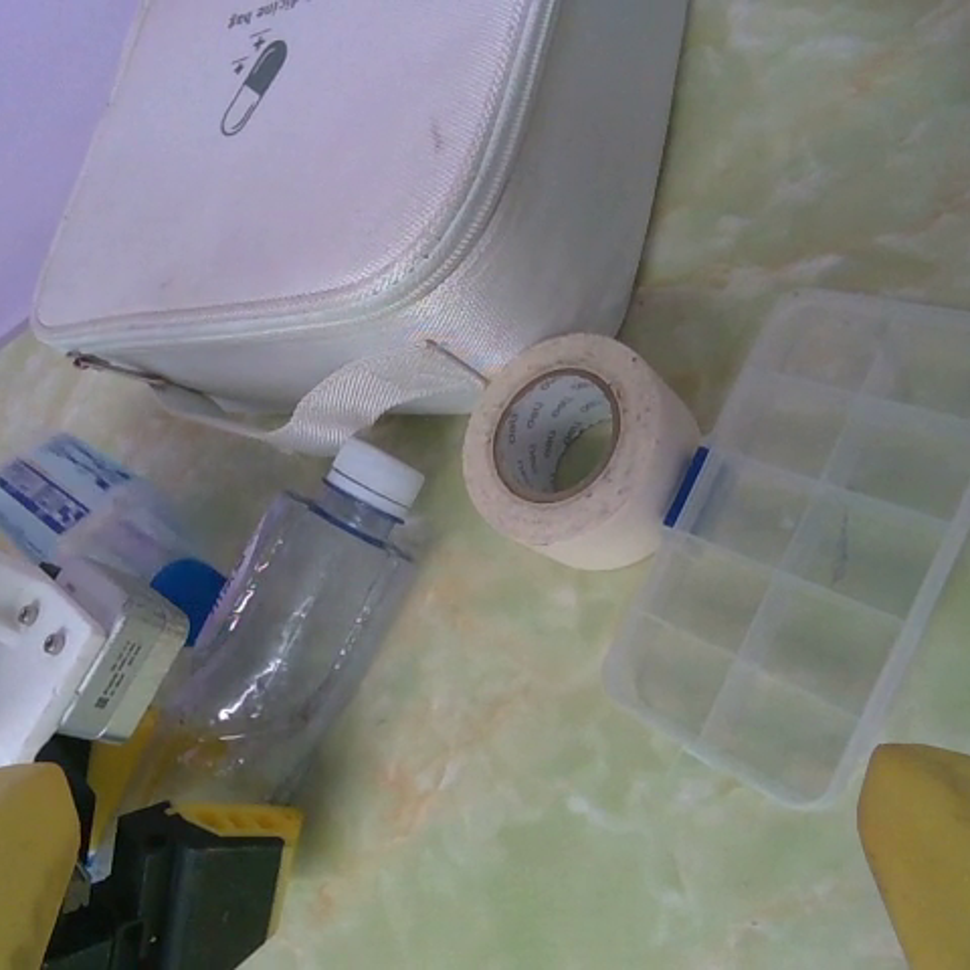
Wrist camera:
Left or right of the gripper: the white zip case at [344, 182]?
Left

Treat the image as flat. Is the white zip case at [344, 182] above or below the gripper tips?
Above

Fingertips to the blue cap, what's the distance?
0.264 meters

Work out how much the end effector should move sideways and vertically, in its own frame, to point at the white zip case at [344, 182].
Left by 0.034 meters, up by 0.056 meters

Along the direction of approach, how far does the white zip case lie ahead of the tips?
0.184 meters

